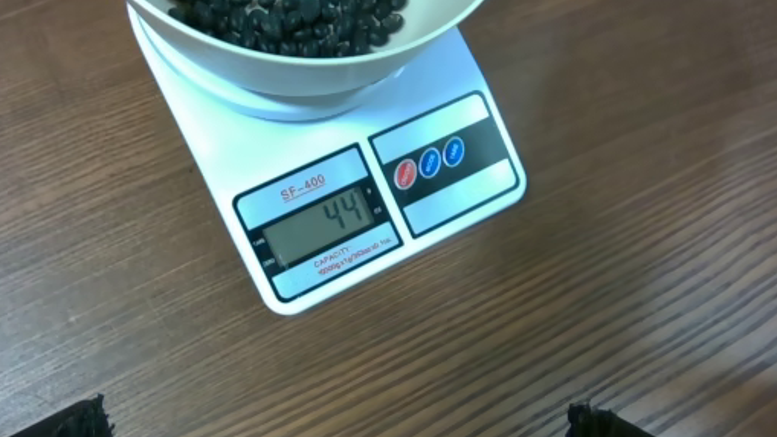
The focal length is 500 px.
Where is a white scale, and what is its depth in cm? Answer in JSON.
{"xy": [344, 188], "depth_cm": 24.2}
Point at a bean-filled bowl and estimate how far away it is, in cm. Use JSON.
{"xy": [313, 40], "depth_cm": 21.9}
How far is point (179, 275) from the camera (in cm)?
24.4
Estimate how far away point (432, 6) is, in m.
0.22
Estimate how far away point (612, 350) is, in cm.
28.1
